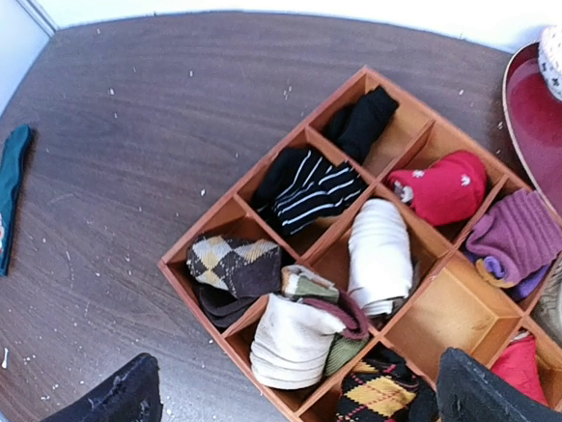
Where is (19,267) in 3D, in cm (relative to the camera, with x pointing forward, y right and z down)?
(36.7, -37.9, 8.5)

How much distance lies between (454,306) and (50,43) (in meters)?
0.88

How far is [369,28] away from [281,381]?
41.4cm

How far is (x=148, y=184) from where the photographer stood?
0.36 metres

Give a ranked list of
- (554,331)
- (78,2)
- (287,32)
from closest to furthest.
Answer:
(554,331)
(287,32)
(78,2)

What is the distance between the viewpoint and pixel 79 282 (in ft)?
1.11

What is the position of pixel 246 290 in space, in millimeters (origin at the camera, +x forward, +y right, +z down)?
(244, -26, 60)

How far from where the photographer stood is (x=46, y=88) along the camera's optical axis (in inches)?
19.25

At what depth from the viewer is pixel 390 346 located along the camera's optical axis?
0.21m

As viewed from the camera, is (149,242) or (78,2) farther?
(78,2)

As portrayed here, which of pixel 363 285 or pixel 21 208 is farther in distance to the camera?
pixel 21 208

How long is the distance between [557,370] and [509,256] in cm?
12.2

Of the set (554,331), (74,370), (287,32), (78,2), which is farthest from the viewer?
(78,2)

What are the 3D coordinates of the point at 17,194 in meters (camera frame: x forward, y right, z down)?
(0.413, -0.427, -0.022)

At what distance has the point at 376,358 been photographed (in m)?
0.22

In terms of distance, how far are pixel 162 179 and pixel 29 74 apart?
1.727ft

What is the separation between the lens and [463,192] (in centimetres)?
23.8

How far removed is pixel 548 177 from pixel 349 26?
12.22 inches

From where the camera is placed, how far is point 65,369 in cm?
30.6

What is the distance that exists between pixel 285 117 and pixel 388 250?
0.19 metres

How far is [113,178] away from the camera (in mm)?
374

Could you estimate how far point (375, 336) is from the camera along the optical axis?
8.65 inches
